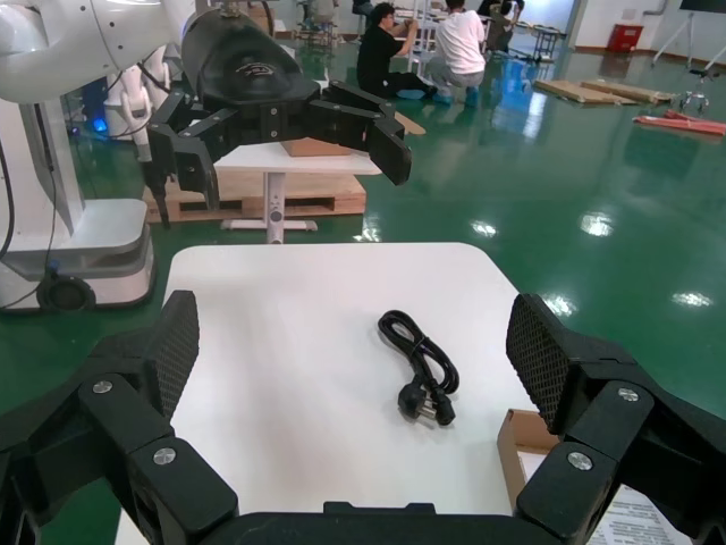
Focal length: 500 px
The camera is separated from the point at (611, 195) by 3101 mm.
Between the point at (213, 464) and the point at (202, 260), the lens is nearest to the point at (213, 464).
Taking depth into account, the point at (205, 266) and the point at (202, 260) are 21 mm apart.
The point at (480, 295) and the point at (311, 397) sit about 333 mm from each other.
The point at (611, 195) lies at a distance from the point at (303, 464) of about 3083 mm.
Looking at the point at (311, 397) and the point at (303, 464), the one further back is the point at (311, 397).
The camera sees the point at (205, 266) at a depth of 842 mm.
